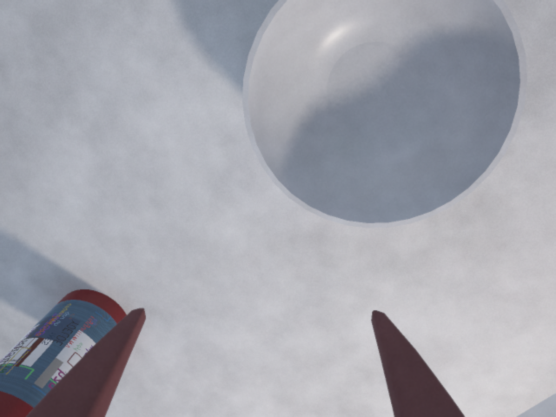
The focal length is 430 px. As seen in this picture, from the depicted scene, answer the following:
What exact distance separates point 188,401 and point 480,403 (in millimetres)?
253

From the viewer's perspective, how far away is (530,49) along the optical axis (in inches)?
9.49

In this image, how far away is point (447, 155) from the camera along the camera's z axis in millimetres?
247

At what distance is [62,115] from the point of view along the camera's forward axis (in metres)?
0.30

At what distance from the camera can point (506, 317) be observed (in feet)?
1.02

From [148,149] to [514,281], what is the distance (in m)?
0.27

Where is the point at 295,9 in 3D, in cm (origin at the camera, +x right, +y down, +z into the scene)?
(0.9, -10.0, 21.7)

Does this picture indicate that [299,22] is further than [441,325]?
No

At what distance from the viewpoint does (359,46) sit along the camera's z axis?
25.0cm

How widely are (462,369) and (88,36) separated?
362 mm

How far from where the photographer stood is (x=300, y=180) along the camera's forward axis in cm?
25.2

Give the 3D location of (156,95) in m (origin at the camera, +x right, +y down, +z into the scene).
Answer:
(-0.080, -0.074, 0.283)

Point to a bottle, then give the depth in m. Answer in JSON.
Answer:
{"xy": [54, 348], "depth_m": 0.299}

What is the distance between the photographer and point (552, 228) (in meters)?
0.28

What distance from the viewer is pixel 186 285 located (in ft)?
1.12

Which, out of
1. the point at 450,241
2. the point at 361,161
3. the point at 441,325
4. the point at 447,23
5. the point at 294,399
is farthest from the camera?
the point at 294,399

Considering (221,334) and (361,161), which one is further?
(221,334)

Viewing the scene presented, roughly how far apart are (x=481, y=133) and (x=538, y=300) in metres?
0.15
